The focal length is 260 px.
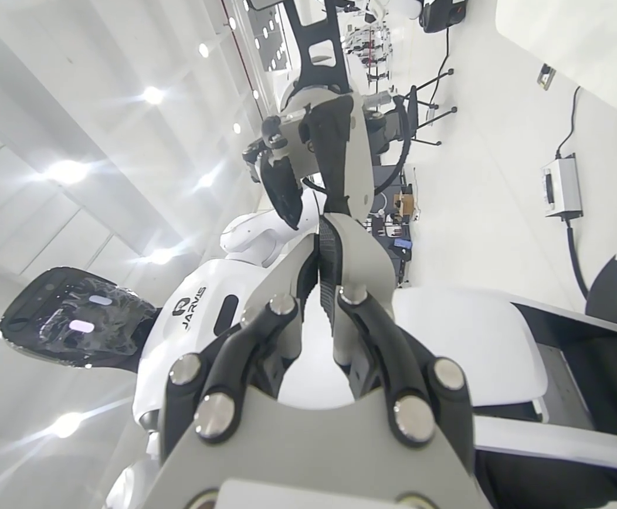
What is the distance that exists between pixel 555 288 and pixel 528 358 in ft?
4.257

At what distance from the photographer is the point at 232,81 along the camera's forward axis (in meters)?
6.041

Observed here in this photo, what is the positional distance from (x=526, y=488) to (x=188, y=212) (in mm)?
5735

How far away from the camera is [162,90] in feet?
15.011

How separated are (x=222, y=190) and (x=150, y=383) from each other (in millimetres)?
6226

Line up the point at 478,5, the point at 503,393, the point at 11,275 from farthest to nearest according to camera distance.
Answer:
1. the point at 11,275
2. the point at 478,5
3. the point at 503,393

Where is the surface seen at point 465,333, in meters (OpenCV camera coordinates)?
(0.234, 0.115, 0.392)

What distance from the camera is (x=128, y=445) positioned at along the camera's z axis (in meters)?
4.216

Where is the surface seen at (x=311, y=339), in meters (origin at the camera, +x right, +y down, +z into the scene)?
(0.005, 0.129, 0.419)

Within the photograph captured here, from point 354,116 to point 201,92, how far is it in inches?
259.24

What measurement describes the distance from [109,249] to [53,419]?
222.8 centimetres

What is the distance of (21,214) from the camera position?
3332mm

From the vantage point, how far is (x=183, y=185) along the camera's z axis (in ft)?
16.956

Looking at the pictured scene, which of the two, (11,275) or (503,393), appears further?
(11,275)

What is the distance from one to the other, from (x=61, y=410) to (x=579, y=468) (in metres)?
4.985

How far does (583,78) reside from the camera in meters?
0.271

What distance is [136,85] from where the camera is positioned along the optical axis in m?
4.172

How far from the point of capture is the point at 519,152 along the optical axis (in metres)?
1.488

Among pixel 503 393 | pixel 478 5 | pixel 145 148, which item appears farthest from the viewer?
pixel 145 148

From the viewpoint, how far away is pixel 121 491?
0.387 m

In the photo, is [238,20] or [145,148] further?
[238,20]

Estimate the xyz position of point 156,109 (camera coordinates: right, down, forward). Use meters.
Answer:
(-2.700, -2.615, 4.516)

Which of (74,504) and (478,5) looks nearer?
(478,5)
